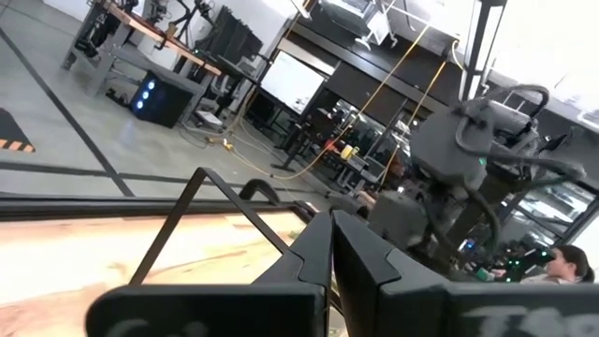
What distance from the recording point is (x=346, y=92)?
4.57m

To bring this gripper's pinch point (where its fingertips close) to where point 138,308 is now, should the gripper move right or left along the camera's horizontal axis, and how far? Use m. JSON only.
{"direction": "left", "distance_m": 0.029}

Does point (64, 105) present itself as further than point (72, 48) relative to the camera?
No

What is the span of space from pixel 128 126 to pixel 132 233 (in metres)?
2.98

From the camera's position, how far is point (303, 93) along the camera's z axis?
4.08 m

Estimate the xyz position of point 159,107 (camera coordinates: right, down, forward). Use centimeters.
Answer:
(-155.0, -70.1, 327.2)

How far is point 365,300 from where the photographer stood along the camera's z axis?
0.07 metres

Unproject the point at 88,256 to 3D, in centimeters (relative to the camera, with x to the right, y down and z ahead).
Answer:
(-22.4, 8.9, 31.3)

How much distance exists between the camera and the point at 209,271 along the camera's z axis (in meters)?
0.41

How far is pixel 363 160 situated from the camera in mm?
4203

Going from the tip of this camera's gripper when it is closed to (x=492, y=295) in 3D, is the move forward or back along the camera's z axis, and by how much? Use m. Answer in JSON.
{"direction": "back", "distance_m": 0.075}

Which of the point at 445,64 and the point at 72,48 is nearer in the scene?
the point at 72,48

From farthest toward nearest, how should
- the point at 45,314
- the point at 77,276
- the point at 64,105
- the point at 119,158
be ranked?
1. the point at 64,105
2. the point at 119,158
3. the point at 77,276
4. the point at 45,314

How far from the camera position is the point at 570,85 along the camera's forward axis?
353.6 cm

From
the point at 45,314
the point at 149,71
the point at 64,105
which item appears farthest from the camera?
the point at 149,71

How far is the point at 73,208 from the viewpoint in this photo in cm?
34.3

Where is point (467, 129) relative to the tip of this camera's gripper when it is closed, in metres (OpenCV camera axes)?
(0.140, -0.057, 0.164)

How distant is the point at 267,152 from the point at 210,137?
0.96 m

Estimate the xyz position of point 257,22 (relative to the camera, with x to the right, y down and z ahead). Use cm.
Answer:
(-68.1, -227.0, 460.0)

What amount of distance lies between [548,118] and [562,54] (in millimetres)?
914

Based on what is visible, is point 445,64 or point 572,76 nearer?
point 572,76

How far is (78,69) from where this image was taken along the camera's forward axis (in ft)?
11.09

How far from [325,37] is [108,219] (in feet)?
16.36

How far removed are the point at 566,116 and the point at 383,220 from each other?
4.86 metres

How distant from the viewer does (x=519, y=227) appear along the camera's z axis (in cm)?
363.8

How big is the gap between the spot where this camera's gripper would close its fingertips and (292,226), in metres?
0.64

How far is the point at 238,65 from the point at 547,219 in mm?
4394
